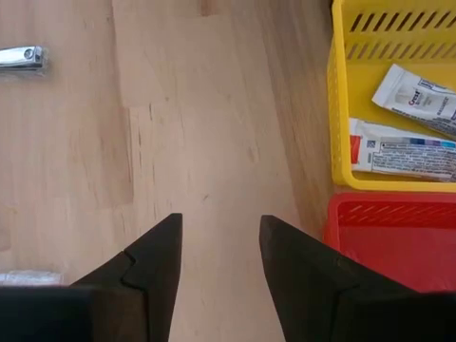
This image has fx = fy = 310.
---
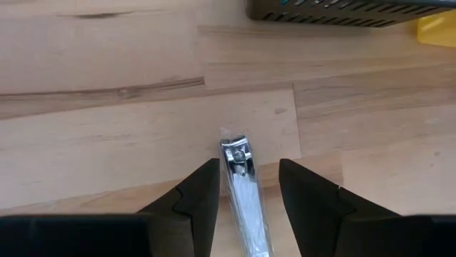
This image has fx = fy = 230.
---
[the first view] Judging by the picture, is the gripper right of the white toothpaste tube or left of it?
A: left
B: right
A
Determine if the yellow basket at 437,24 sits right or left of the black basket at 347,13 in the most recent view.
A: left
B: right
B
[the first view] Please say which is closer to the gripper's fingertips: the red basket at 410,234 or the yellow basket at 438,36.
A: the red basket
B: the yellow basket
A
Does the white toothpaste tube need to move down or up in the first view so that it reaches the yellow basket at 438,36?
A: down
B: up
B
